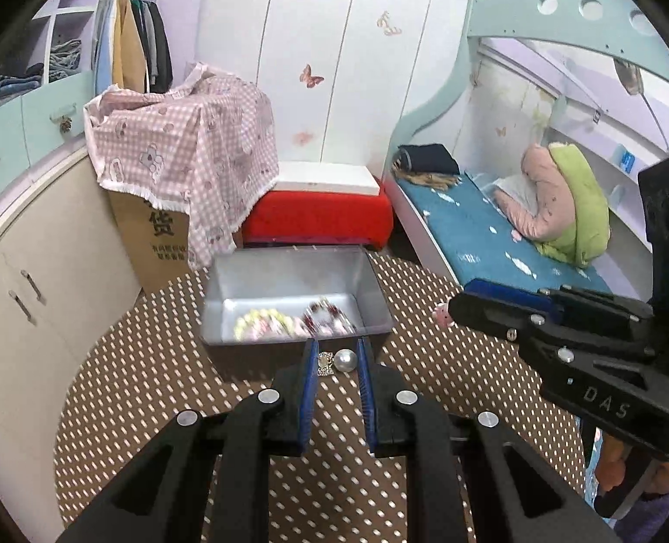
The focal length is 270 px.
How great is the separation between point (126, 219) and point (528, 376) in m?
1.175

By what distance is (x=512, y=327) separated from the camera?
98 mm

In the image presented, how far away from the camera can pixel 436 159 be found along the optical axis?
1.257 m

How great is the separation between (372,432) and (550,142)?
2.258m

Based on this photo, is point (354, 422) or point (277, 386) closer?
point (277, 386)

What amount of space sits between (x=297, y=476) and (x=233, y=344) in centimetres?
11.3

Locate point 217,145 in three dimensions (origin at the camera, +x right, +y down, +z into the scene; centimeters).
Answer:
(-35.2, -38.0, 68.9)

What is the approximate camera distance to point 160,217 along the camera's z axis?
0.787m

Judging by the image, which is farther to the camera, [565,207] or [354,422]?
[565,207]

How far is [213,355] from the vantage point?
174 mm

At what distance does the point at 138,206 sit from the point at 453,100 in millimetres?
1638

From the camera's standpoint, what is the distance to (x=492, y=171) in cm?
154.5

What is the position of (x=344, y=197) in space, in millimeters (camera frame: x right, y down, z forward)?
(47, -356, 1268)

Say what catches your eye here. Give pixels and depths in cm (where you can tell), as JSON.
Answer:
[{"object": "pearl-like bead", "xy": [345, 360]}, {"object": "small sparkly charm", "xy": [324, 364]}, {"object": "grey tray", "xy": [291, 270], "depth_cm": 25.7}, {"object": "red bench", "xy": [317, 214], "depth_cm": 130.8}, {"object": "pink checked cloth", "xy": [187, 153], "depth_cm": 61.6}, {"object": "blue cover", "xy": [469, 231], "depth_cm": 103.8}]

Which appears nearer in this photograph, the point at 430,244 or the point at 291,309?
the point at 291,309

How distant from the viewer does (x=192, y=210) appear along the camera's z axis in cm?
66.2

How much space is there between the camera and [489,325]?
0.358ft

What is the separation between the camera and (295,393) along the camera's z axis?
8.3 centimetres
